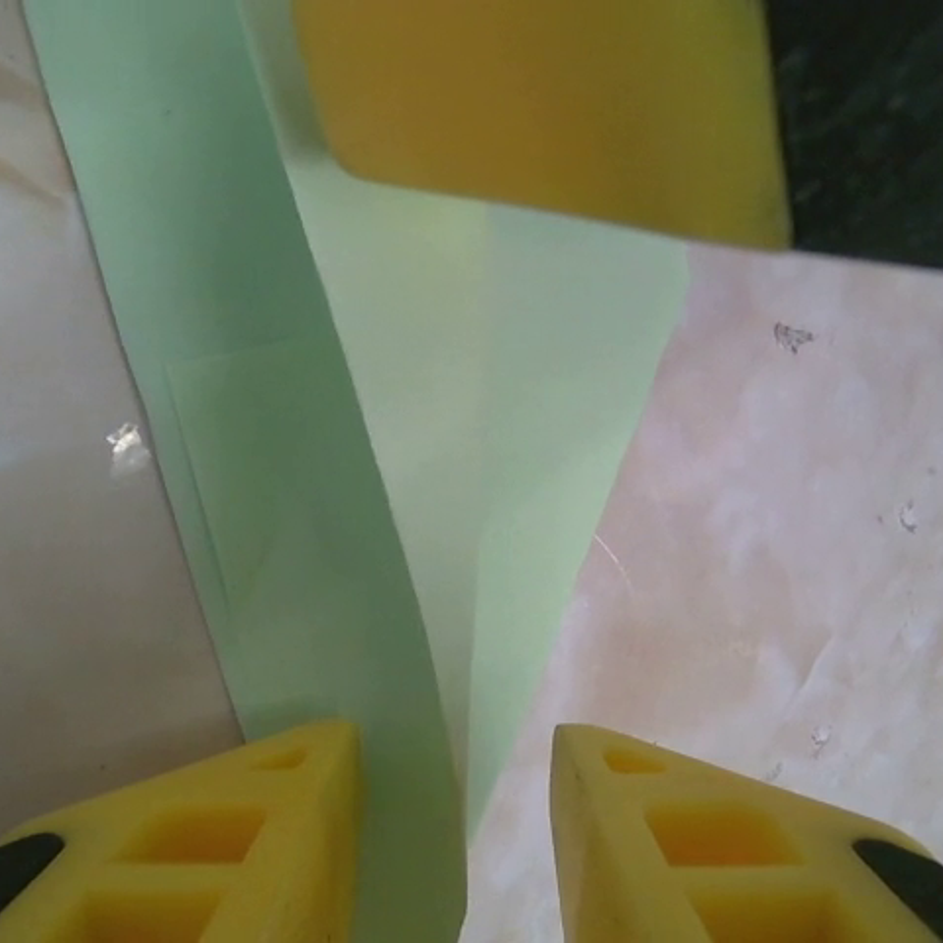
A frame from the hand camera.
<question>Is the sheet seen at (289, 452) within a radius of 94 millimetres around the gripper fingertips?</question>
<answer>Yes.</answer>
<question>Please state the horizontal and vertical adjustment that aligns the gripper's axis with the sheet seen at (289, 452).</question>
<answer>Left: 22 millimetres; up: 32 millimetres.</answer>
